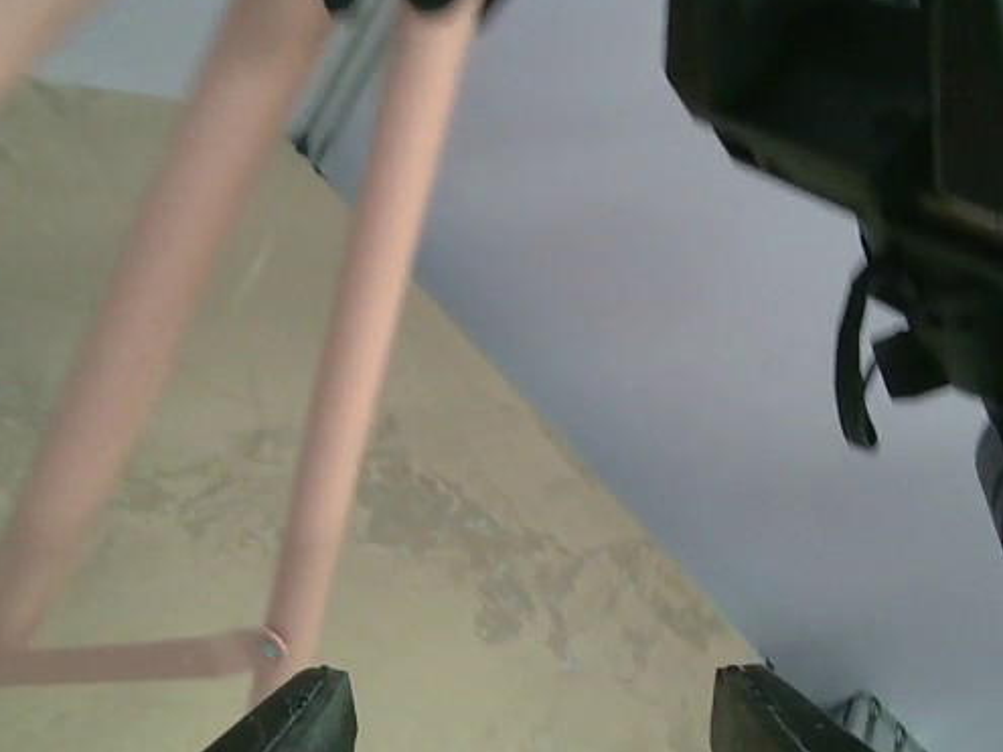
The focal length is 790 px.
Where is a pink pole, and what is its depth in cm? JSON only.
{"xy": [430, 45], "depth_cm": 13.4}
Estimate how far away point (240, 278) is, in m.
0.54
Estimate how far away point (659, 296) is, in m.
0.67
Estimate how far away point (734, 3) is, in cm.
18.3
